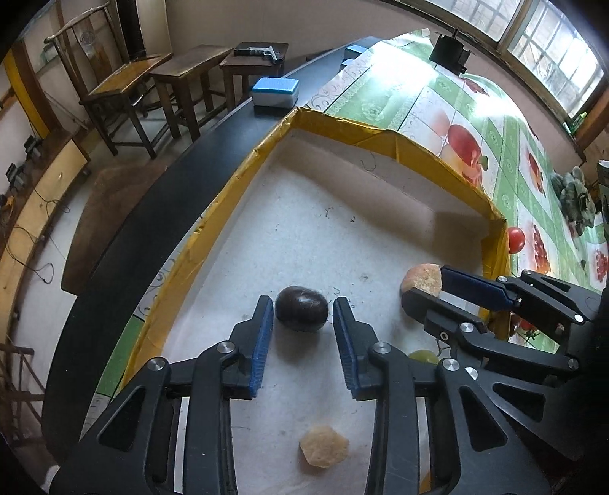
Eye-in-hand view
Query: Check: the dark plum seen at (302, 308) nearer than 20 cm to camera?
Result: yes
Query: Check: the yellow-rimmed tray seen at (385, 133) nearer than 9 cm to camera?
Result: no
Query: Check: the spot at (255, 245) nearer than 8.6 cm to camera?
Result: no
